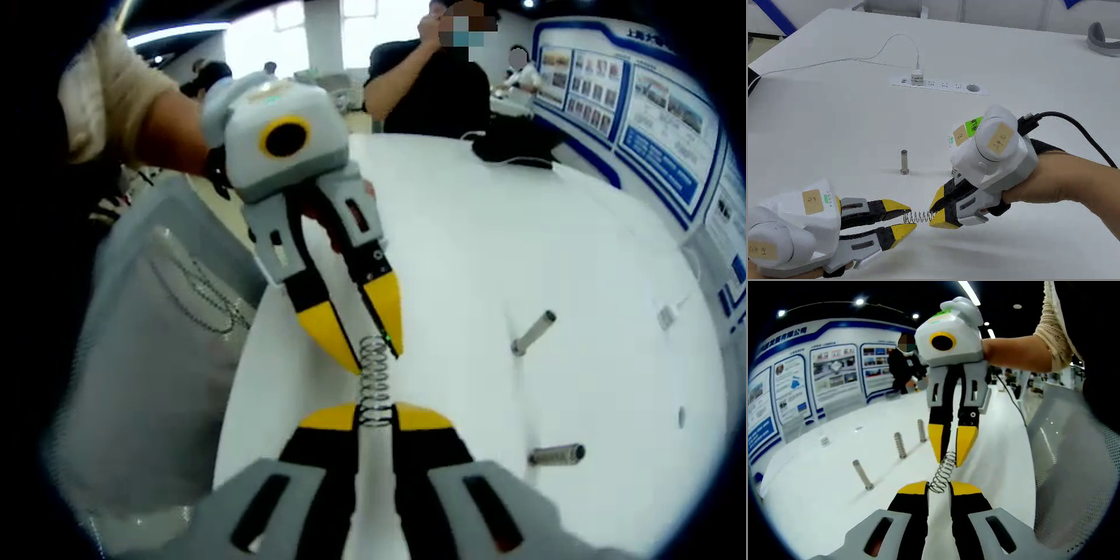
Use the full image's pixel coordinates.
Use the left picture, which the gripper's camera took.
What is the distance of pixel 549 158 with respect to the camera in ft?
1.43

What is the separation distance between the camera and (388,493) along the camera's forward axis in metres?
0.13

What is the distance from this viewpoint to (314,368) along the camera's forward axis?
0.19m

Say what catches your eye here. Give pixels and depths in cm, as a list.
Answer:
- spring [373,380]: 13.2 cm
- table [490,234]: 28.6 cm

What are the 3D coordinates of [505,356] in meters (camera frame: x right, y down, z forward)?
(0.113, 0.060, 0.188)

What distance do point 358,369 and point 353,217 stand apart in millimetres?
90

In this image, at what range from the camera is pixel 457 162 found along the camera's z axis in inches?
16.56

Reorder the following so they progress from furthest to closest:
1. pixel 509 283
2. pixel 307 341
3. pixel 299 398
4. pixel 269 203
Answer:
pixel 509 283, pixel 307 341, pixel 299 398, pixel 269 203

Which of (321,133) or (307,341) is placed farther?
(307,341)

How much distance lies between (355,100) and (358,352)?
479.8 cm

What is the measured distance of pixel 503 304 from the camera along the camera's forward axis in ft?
0.73

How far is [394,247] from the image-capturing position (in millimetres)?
271

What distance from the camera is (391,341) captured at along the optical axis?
0.14 meters

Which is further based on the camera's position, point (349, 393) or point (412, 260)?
point (412, 260)

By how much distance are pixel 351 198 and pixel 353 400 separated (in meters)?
0.14

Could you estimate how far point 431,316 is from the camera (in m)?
0.22

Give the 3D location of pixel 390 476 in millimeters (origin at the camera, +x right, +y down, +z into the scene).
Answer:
(9, 133, 136)

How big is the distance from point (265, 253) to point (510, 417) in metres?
0.22
